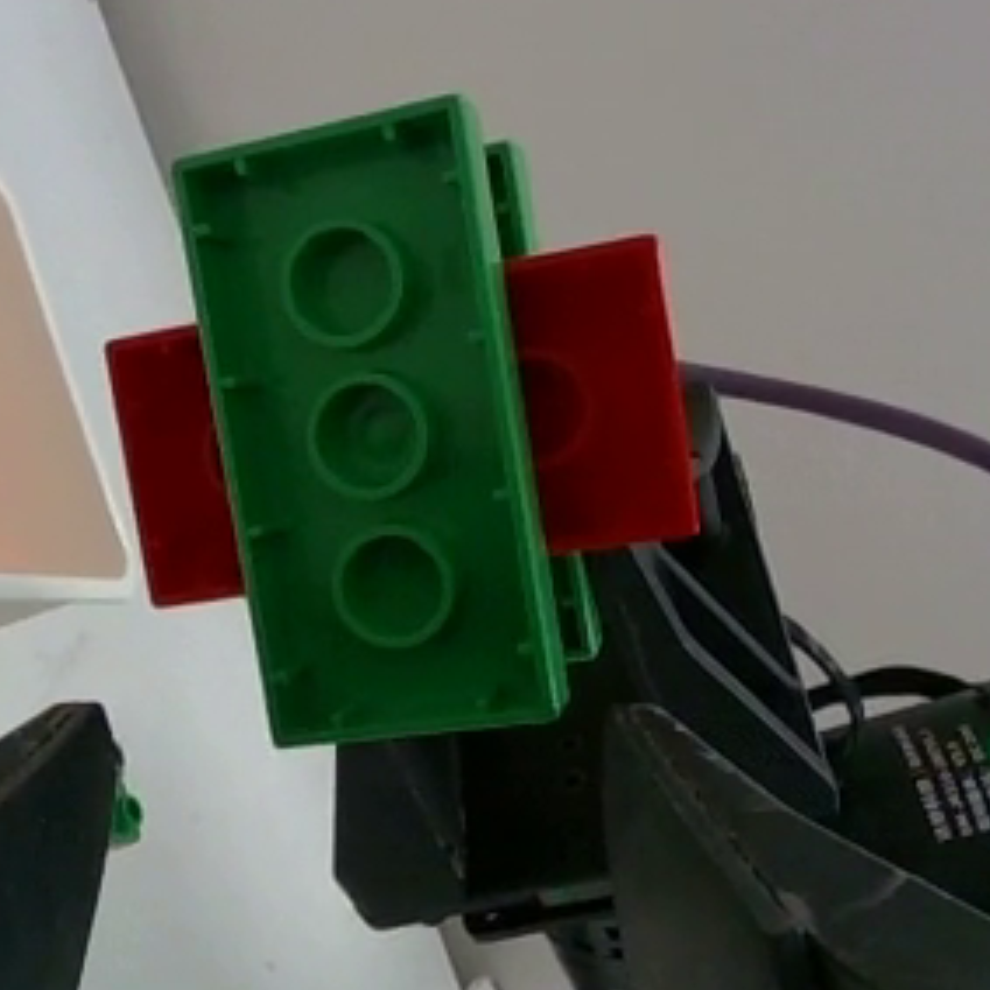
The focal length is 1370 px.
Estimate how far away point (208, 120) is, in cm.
89.0
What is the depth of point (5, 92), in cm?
68.2
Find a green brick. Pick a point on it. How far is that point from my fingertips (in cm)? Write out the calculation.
Where the fingertips would meet: at (372, 732), depth ~ 14.9 cm
Green brick: at (337, 239), depth ~ 14.5 cm
Ahead = object depth - fingertip depth = 14.5 - 14.9 = -0.4 cm
Right of the fingertips ~ -0.4 cm
Down from the fingertips ~ -5.3 cm
Straight-line distance = sqrt(ahead**2 + right**2 + down**2) = sqrt((-0.4)**2 + (-0.4)**2 + (-5.3)**2) = 5.3 cm
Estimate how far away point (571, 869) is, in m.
0.23
